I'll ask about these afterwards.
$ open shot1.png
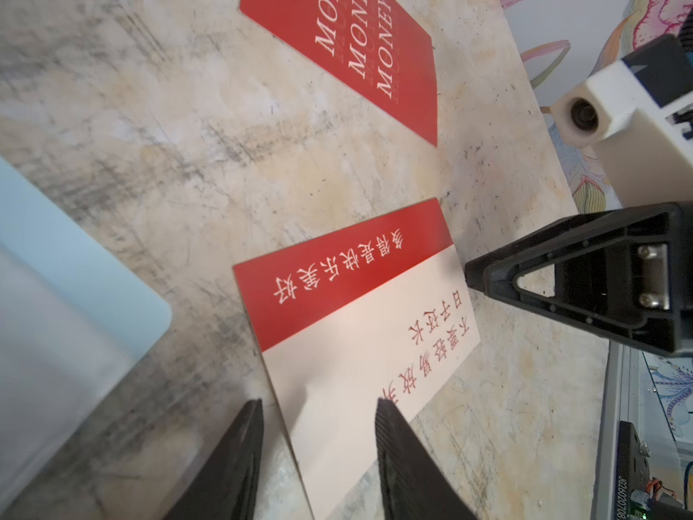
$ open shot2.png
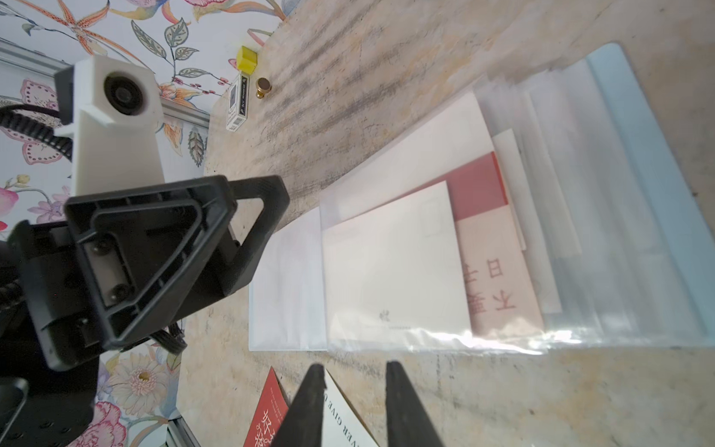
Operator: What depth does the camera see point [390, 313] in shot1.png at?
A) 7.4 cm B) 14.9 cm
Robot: B) 14.9 cm
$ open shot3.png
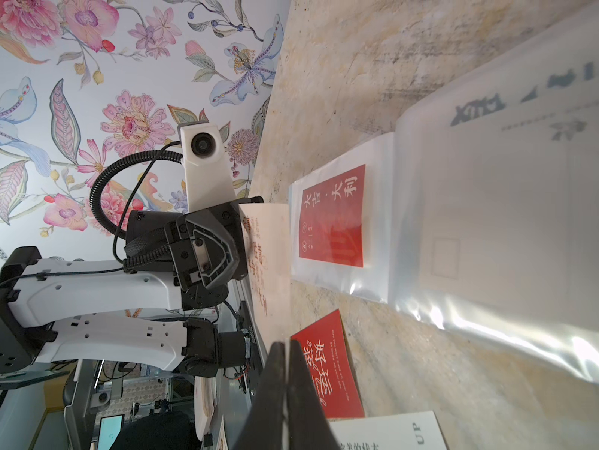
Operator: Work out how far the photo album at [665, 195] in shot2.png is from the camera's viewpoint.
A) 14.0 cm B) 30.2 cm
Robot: A) 14.0 cm
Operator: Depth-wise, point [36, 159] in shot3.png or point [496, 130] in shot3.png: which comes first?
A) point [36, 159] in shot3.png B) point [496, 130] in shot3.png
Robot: B) point [496, 130] in shot3.png
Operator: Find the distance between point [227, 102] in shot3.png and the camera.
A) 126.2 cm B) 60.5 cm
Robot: B) 60.5 cm
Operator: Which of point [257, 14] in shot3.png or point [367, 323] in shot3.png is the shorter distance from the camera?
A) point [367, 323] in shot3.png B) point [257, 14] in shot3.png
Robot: A) point [367, 323] in shot3.png
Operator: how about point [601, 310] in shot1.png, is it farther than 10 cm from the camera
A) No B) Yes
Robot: B) Yes
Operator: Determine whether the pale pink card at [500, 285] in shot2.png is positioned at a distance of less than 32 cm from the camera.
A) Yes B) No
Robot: A) Yes
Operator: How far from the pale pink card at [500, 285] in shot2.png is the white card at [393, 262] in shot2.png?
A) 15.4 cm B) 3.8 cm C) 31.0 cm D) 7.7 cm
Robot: D) 7.7 cm
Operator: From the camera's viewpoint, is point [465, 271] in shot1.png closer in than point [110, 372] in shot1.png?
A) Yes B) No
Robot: B) No
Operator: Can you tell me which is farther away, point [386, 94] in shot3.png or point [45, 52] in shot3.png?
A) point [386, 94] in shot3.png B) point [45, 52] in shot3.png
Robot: B) point [45, 52] in shot3.png
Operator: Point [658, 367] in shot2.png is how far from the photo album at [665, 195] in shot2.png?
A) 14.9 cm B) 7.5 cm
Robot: B) 7.5 cm
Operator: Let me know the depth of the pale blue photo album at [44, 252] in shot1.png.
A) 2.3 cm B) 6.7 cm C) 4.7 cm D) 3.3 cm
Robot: B) 6.7 cm
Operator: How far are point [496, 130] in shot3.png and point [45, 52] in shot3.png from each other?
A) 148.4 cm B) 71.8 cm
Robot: B) 71.8 cm
